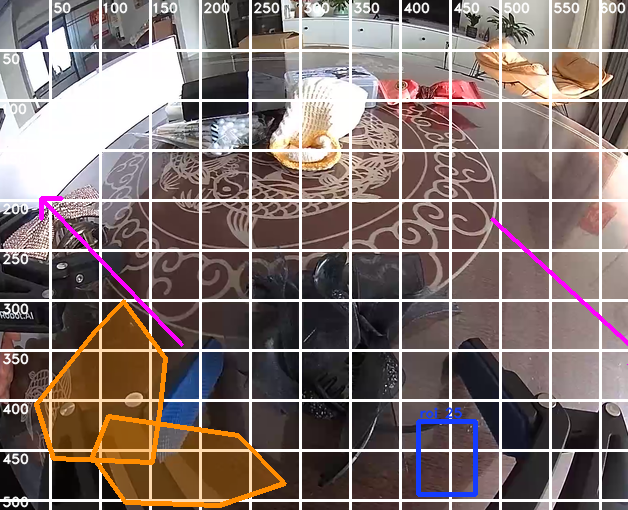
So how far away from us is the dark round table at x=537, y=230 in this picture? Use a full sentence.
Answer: The dark round table at x=537, y=230 has a depth from the camera of 0.145 m.
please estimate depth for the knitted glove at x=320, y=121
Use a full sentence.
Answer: The distance from the camera to the knitted glove at x=320, y=121 comes out to 0.180 m.
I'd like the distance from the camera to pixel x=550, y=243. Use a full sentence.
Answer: Measured from the camera, pixel x=550, y=243 is 0.138 m away.
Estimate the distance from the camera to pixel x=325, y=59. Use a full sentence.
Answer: From the lens, pixel x=325, y=59 is about 0.409 m away.
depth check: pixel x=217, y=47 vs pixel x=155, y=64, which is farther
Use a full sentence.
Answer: Checking pixel x=217, y=47 against pixel x=155, y=64, the farther from the camera turns out to be pixel x=217, y=47.
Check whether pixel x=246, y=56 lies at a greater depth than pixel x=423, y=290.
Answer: yes
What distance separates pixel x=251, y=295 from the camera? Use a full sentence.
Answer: Along the camera's viewing axis, pixel x=251, y=295 is 0.130 m out.
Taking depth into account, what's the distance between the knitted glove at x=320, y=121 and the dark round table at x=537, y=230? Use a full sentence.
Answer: The vector from the knitted glove at x=320, y=121 to the dark round table at x=537, y=230 has a length of 0.169 m.
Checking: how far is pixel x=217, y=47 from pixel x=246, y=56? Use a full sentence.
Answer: The segment joining pixel x=217, y=47 and pixel x=246, y=56 has a length of 4.038 m.
